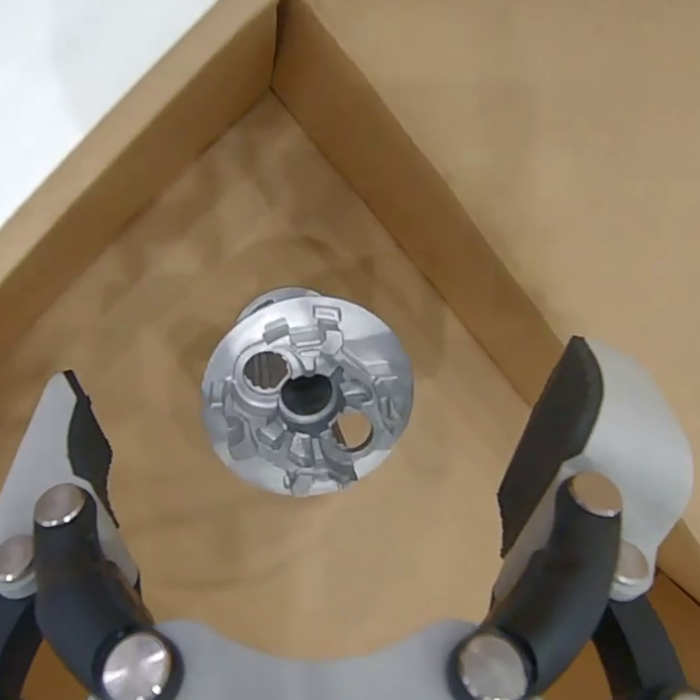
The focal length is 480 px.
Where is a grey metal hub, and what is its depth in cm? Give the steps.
Location: (284, 408)
Opposite edges: (248, 481), (364, 307)
Size in the image = sqrt((364 - 248)^2 + (481 - 307)^2) = 209 px
Physical size: about 5.7 cm
Distance = focal length * physical size / size in the image = 480 * 5.7 / 209 = 13.1 cm
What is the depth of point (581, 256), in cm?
12.5
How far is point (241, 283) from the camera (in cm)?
18.2
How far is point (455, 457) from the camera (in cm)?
21.7
